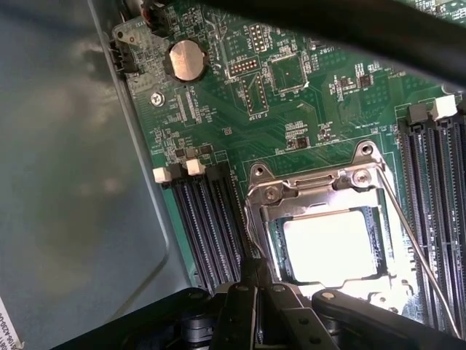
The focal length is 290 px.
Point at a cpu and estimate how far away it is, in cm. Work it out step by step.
Pixel: (332, 247)
Endpoints: (290, 258), (369, 242)
Size in pixels = √((369 - 290)² + (258 - 242)²) = 81 px
Real size ≈ 4.2 cm
Depth = focal length × real size / size in pixels = 290 × 4.2 / 81 = 15.0 cm
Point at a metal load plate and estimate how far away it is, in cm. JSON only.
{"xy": [314, 190], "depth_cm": 14.9}
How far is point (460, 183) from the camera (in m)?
0.133
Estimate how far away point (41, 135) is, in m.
0.110
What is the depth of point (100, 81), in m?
0.149
